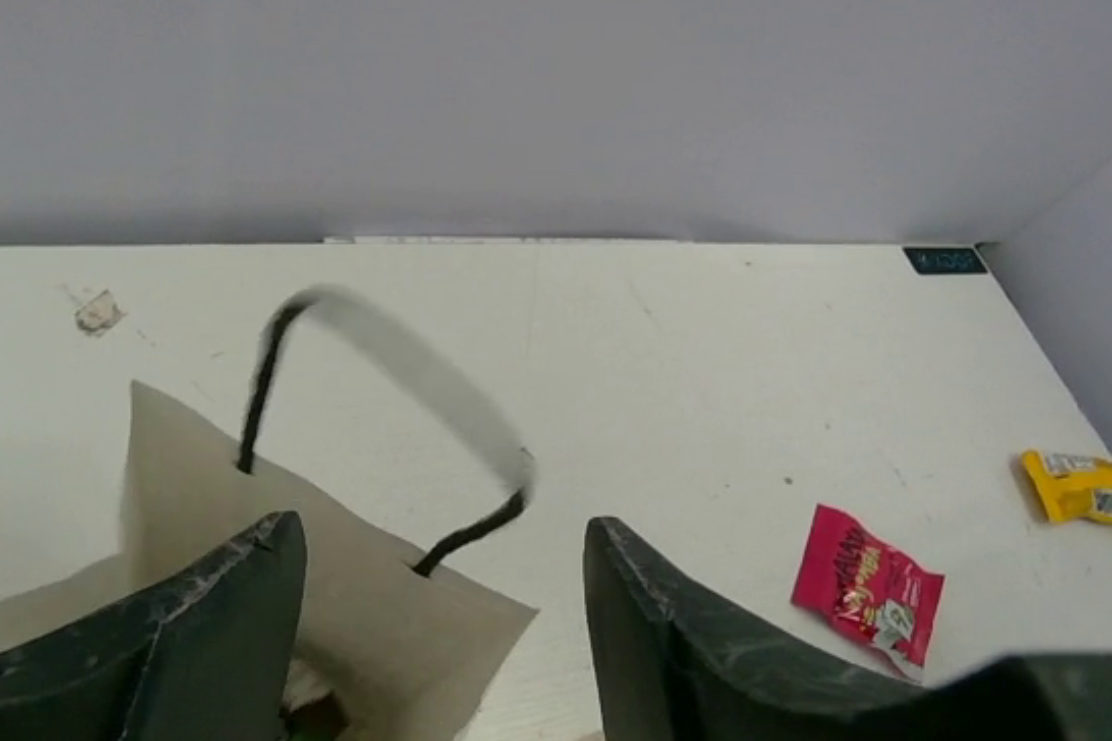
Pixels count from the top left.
- need width of the red pouch
Report lengths in centimeters. Just the number.
= 10.3
- The red pouch — depth (centimeters)? Just the number.
= 54.2
